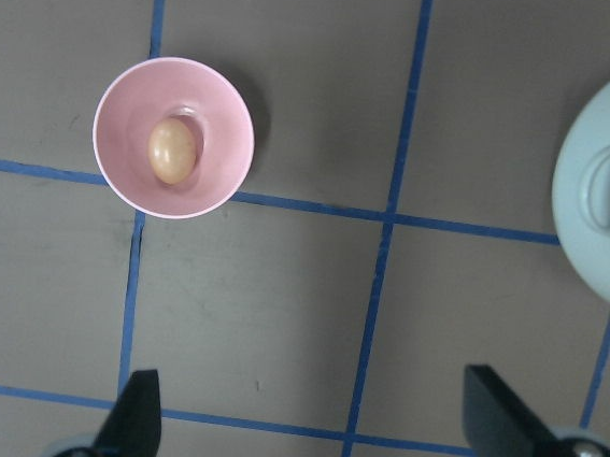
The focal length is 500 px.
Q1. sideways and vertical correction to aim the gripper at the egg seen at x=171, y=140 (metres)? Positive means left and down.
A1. (0.101, -0.081)

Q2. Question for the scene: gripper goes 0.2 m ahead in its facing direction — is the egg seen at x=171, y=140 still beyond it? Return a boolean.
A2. True

